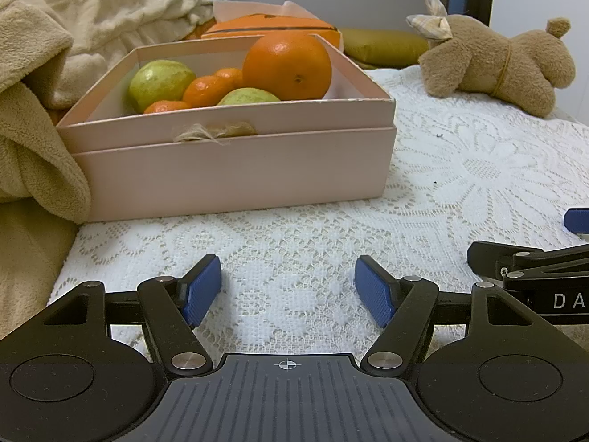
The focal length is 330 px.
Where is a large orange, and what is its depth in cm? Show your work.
Pixel: (286, 63)
Edge pixels: (243, 65), (331, 65)
Apparent size = 331 - 243 = 88 px
Physical size ≈ 6.4 cm
Depth = focal length · physical size / apparent size = 330 · 6.4 / 88 = 24.0 cm
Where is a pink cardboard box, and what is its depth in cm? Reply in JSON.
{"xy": [328, 149], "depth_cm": 18.0}
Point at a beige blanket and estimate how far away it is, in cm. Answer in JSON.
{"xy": [115, 15], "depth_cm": 30.8}
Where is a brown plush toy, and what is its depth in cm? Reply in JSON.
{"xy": [521, 69], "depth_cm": 32.3}
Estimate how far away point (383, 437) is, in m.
0.040
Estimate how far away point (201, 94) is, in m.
0.254
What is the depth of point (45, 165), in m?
0.142
